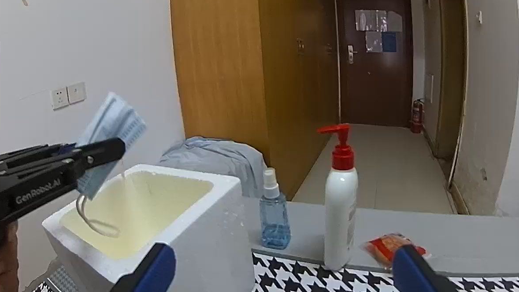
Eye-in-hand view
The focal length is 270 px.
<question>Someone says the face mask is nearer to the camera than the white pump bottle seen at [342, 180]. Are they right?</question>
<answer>Yes.</answer>
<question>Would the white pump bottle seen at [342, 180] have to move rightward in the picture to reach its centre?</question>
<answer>No.</answer>
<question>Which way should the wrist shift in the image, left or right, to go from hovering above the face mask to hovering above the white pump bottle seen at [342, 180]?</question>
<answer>Right.</answer>
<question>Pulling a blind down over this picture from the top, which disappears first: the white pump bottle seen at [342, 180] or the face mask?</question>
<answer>The face mask.</answer>
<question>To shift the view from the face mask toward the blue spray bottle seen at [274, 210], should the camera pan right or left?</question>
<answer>Right.</answer>
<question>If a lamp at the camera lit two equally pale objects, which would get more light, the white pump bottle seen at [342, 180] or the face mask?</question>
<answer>The face mask.</answer>
